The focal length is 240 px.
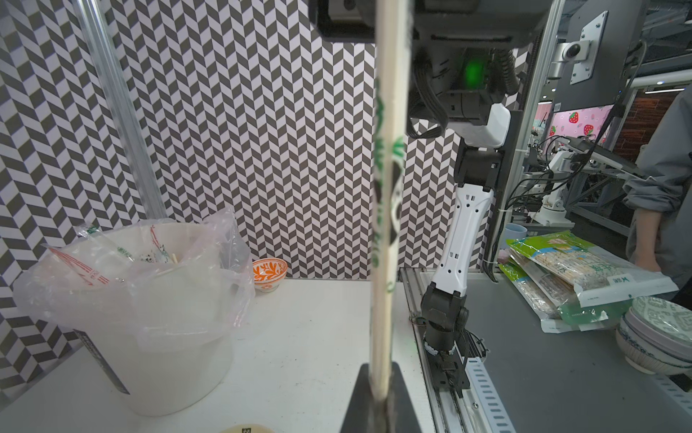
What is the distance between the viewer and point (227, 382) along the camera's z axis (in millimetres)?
440

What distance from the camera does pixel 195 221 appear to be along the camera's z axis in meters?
0.70

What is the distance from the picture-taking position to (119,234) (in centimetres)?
39.0

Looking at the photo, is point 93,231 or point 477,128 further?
point 93,231

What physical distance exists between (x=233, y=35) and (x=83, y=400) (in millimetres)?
702

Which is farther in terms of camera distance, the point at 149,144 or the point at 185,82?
the point at 149,144

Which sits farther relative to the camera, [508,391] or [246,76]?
[246,76]

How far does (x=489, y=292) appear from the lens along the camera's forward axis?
0.69 m

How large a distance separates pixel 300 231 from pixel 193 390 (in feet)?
1.37

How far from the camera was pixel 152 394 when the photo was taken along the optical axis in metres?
0.36

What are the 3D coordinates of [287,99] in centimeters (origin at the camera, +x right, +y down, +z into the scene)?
(-19.2, -30.4, 58.5)

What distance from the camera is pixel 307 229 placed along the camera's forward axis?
719 millimetres

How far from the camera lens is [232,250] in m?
0.39

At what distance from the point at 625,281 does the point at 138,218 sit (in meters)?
1.19

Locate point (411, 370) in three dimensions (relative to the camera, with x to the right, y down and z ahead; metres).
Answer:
(0.085, 0.251, 0.476)

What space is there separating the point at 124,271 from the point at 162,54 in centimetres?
46.6

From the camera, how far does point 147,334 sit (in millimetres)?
291
